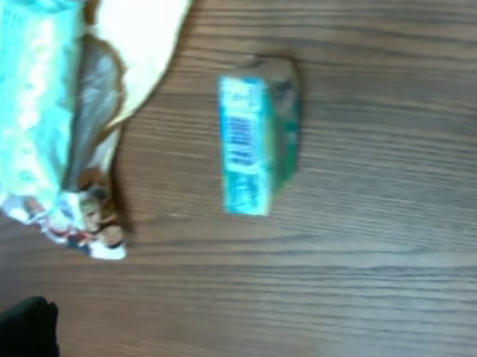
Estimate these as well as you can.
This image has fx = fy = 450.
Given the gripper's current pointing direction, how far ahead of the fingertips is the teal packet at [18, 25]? 15.9 cm
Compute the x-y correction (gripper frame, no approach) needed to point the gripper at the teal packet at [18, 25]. left 13.9 cm; up 4.0 cm
